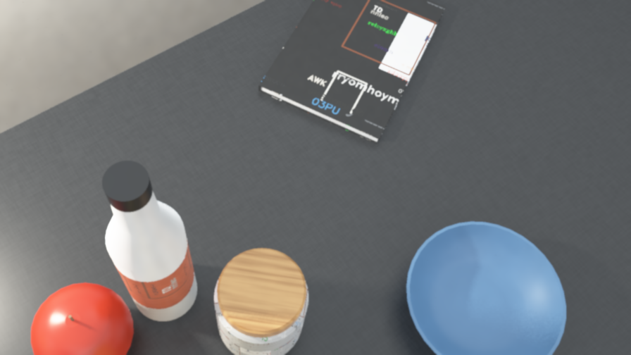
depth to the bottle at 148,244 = 48 cm
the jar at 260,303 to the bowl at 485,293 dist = 25 cm
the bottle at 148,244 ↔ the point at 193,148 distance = 24 cm
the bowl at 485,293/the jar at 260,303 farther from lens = The bowl
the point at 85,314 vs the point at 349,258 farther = The point at 349,258
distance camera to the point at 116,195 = 43 cm
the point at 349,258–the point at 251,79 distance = 24 cm
